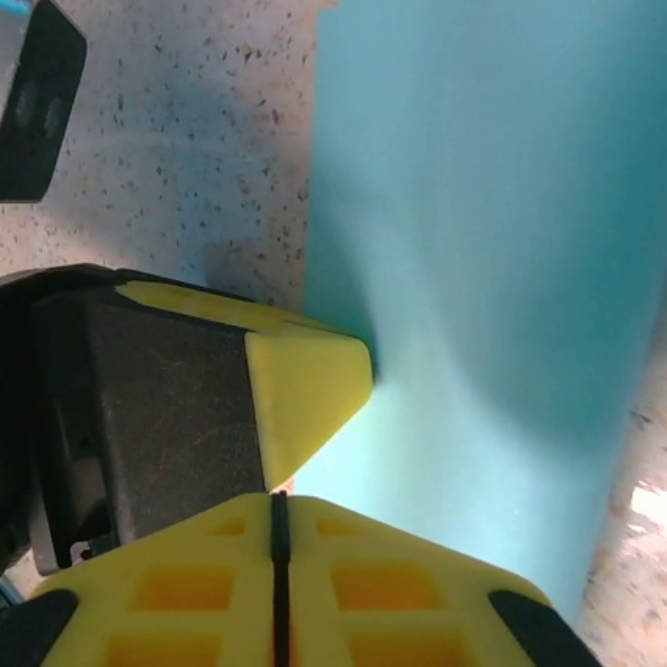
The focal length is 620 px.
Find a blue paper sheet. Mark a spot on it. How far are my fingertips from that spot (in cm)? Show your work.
Where the fingertips would meet: pixel (280, 525), depth ≈ 9.3 cm
Blue paper sheet: pixel (511, 107), depth ≈ 11.6 cm
Forward = object depth - fingertip depth = 11.6 - 9.3 = 2.3 cm
Right of the fingertips ≈ 4.4 cm
Down from the fingertips ≈ -7.1 cm
Total distance = √(forward² + right² + down²) = √(2.3² + 4.4² + (-7.1)²) = 8.7 cm
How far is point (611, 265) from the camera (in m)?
0.110
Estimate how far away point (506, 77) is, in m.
0.116
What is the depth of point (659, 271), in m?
0.108
